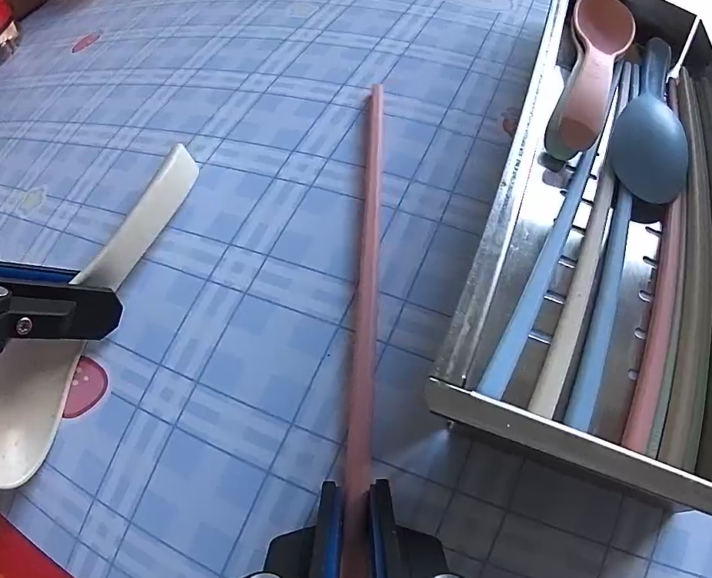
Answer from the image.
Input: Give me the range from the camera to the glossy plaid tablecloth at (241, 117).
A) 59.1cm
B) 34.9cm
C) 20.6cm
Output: C
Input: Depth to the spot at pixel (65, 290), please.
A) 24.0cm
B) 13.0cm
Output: B
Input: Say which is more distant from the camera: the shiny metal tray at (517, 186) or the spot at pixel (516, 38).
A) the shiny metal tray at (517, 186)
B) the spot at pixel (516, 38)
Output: B
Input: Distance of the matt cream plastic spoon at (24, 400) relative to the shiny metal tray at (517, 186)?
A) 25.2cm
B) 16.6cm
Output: B
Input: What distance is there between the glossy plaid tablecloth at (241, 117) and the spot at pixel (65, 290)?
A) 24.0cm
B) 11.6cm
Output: B
